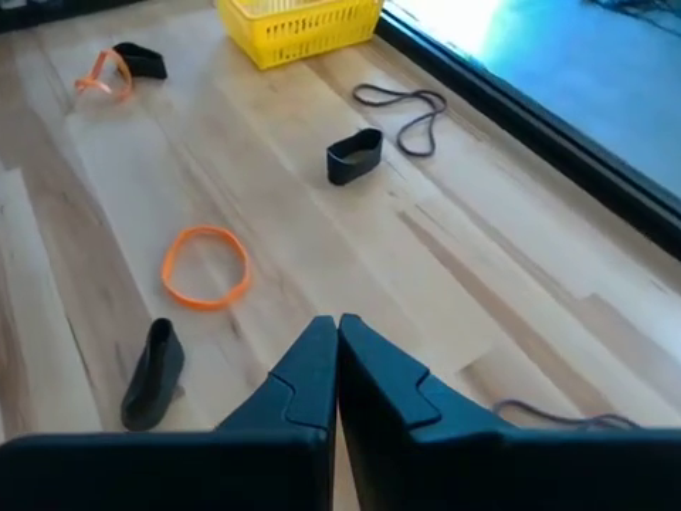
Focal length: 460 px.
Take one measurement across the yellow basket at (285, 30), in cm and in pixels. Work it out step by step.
Actual span ≈ 14.0 cm
Opposite edges: (230, 34), (372, 34)
Apparent span = 372 - 230 = 142 px
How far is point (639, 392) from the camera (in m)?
0.251
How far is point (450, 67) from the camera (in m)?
0.416
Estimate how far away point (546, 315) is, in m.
0.279
